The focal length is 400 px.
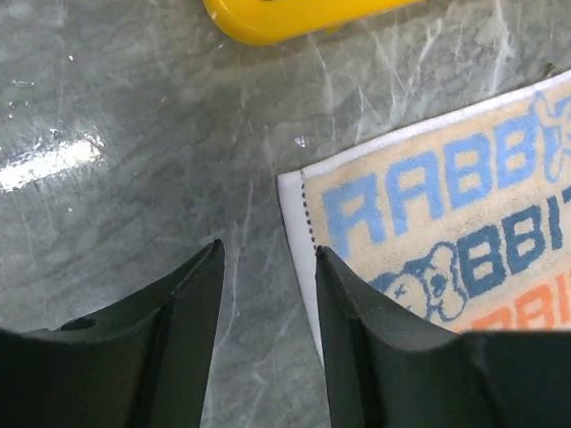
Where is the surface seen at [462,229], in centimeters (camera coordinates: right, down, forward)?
(11.1, 1.0, 25.0)

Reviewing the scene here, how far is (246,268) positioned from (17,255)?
10.2cm

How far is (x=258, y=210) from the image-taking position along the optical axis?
20.3cm

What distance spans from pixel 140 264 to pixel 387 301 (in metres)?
0.132

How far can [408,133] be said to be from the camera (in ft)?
0.738

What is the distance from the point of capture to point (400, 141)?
0.736 feet

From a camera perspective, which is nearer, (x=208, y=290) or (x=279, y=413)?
(x=208, y=290)

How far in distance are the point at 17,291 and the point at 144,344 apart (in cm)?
13.8

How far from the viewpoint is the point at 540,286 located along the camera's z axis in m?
0.284

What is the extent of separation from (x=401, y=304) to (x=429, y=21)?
6.48 inches

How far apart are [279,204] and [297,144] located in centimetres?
3.2

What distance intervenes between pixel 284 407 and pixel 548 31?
28.3 cm

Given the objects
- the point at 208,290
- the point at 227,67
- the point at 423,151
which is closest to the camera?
the point at 208,290

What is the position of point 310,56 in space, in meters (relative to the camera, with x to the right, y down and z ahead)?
(0.013, -0.080, 0.199)

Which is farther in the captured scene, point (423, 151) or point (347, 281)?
point (423, 151)

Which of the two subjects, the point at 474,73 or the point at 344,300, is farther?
the point at 474,73

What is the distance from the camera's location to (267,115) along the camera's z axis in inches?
7.74

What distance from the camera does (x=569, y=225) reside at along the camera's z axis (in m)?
0.284

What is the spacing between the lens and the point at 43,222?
0.171m

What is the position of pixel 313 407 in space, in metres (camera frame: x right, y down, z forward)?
(0.017, 0.114, 0.235)

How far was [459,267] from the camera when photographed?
10.01 inches

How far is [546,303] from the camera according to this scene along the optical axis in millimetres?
288

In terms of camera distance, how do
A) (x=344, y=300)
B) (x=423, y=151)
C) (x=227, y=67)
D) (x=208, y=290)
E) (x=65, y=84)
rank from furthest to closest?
(x=423, y=151)
(x=227, y=67)
(x=65, y=84)
(x=208, y=290)
(x=344, y=300)
